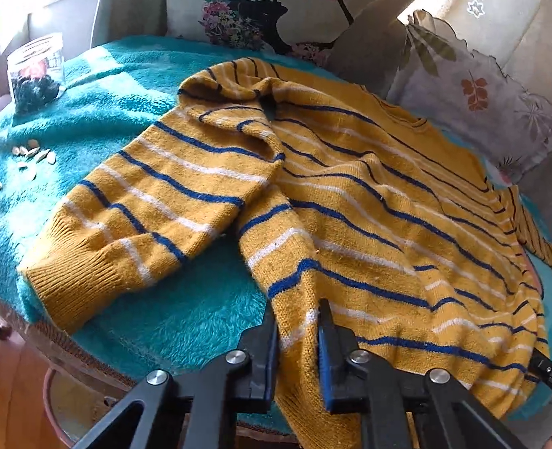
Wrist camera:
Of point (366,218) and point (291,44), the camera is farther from point (291,44).
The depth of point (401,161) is 24.1 centimeters.
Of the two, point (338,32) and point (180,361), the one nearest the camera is point (180,361).
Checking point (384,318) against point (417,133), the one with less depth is point (384,318).
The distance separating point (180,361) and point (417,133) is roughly 43.5 centimeters.
